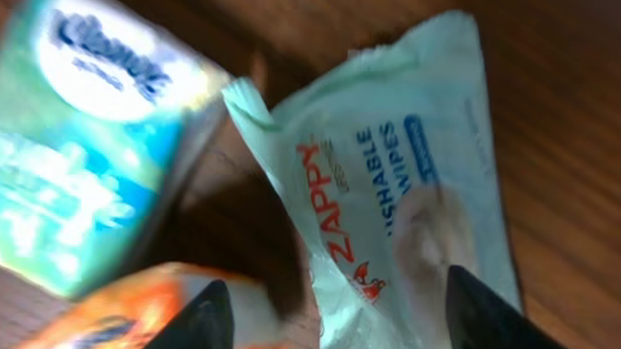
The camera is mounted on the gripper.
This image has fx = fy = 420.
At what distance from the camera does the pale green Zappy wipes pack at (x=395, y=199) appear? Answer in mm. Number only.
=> 100
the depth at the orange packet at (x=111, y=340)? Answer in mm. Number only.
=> 96
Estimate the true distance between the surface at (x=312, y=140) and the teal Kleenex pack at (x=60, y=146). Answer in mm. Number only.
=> 59
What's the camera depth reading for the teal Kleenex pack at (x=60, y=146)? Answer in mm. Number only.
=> 99
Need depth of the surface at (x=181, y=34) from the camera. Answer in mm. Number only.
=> 128
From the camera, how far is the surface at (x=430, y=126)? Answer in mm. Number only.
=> 103
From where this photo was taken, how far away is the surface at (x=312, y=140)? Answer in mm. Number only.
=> 101
